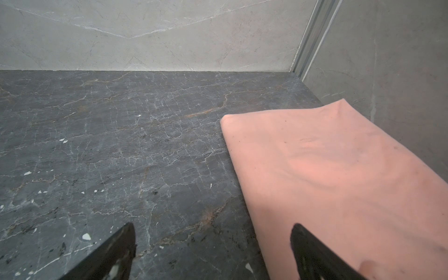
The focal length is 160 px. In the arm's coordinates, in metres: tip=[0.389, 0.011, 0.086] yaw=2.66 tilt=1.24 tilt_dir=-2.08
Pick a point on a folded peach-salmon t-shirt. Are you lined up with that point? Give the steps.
Folded peach-salmon t-shirt: pixel (339, 181)
Spot straight below the gripper: (207, 257)
Offset right in the image: about 0.159 m
Offset up in the image: about 0.069 m
Image right, in the arm's axes = (cos(yaw), sin(yaw)) = (cos(2.66), sin(2.66)) = (-0.886, 0.463)
Image up, in the arm's axes = (-sin(yaw), cos(yaw)) = (-0.463, -0.886)
Move = offset right * image right + offset up * image up = 0.159 * (-0.886, 0.463) + 0.069 * (-0.463, -0.886) = (-0.173, 0.012) m
Goal = tip + move = (0.389, 0.011) + (-0.173, 0.012) = (0.216, 0.023) m
Length of the move = sqrt((-0.173)^2 + 0.012^2) = 0.173 m
Lined up (within 0.02 m)? 0.173 >= 0.02, so no
